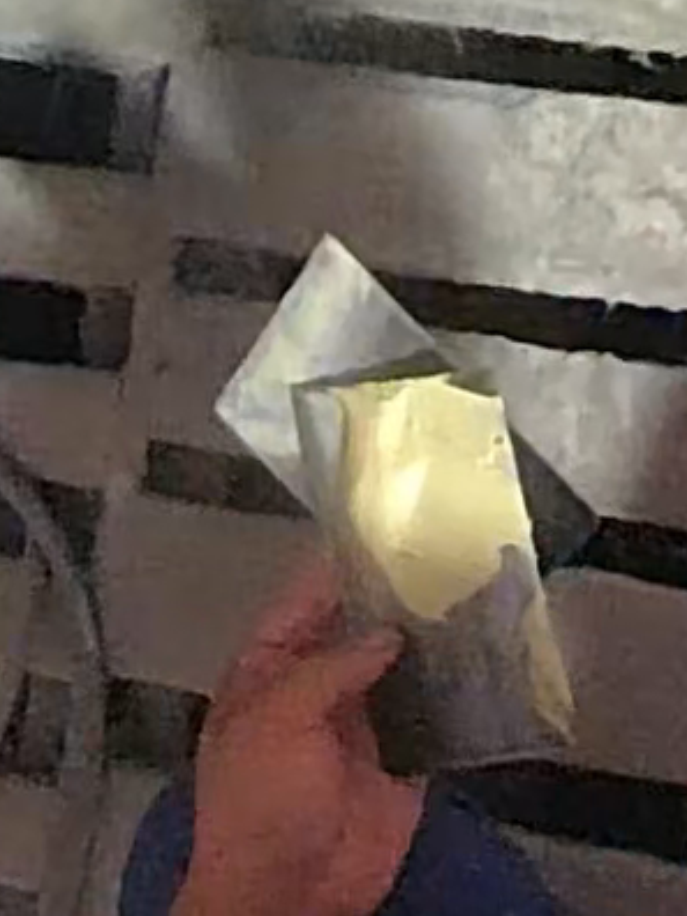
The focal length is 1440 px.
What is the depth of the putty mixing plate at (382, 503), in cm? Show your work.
Endpoints: (316, 242), (563, 751)
Real size ≈ 19.4 cm
Size in the image = √((563 − 316)² + (751 − 242)²) = 566 px
Distance = focal length × real size ÷ size in the image = 1440 × 19.4 ÷ 566 = 49.4 cm
